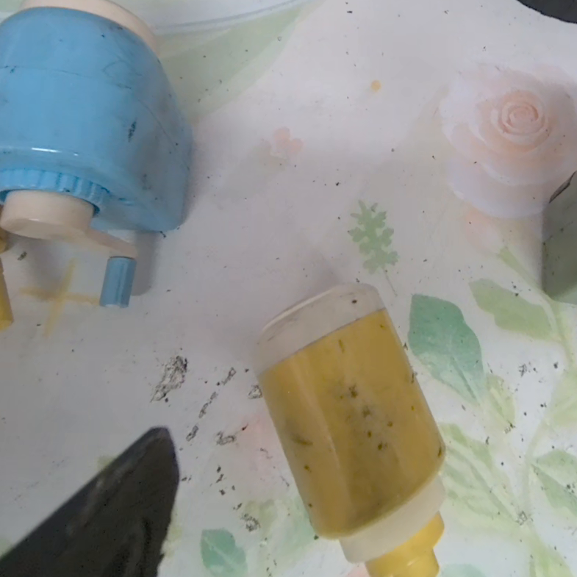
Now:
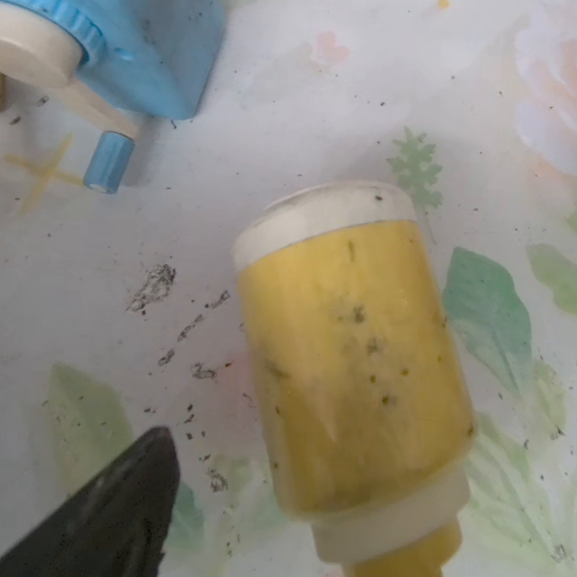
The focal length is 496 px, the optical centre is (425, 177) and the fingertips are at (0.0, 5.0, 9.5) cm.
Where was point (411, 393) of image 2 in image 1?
[396, 437]
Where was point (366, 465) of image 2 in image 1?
[373, 494]
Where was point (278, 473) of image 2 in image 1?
[312, 511]
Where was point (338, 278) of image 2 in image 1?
[335, 368]
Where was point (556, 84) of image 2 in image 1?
[477, 141]
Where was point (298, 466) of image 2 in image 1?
[326, 504]
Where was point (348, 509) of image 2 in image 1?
[364, 525]
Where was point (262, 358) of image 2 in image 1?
[289, 433]
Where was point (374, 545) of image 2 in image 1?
[384, 544]
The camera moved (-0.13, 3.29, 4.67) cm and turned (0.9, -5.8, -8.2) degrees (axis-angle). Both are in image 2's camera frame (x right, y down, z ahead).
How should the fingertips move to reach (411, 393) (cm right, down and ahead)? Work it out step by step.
Same point in image 1: (396, 437)
Lens distortion: small, but non-square pixels can throw off triangulation
Depth ≈ 9.9 cm
Right of the camera ≈ -0.3 cm
Down from the camera ≈ 4.0 cm
Offset = (right, down, depth) − fingertips = (-0.3, 4.0, 9.9) − (0.0, 5.0, 9.5) = (-0.3, -1.0, 0.4) cm
Between the fingers? maybe
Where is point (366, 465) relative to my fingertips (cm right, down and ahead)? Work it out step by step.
Same point in image 1: (373, 494)
Lens distortion: small, but non-square pixels can throw off triangulation
Depth ≈ 9.4 cm
Right of the camera ≈ -1.1 cm
Down from the camera ≈ 5.1 cm
Offset = (right, down, depth) − fingertips = (-1.1, 5.1, 9.4) − (0.0, 5.0, 9.5) = (-1.1, 0.1, -0.1) cm
Between the fingers? yes
